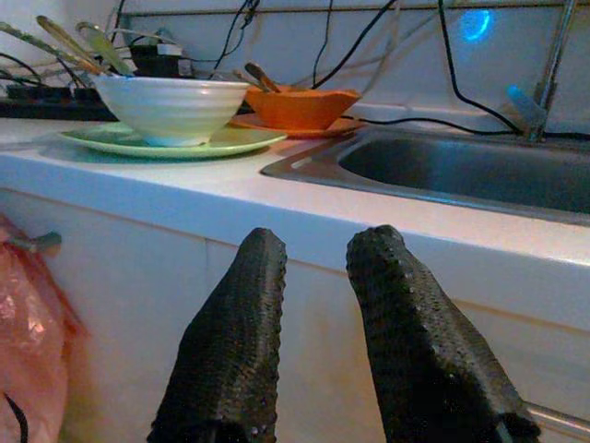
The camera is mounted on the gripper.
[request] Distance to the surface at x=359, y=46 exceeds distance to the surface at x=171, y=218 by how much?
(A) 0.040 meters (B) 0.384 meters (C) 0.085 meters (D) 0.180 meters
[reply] (B)
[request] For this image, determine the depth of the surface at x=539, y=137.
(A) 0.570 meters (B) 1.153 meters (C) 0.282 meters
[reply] (A)
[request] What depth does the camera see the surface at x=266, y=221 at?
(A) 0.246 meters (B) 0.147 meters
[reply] (A)
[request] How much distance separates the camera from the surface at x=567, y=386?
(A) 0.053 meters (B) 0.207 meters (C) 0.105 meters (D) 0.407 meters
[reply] (B)
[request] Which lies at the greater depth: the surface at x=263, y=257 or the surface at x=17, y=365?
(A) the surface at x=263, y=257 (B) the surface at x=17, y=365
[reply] (B)
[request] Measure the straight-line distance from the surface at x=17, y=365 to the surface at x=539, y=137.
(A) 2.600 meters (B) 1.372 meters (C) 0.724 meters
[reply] (C)
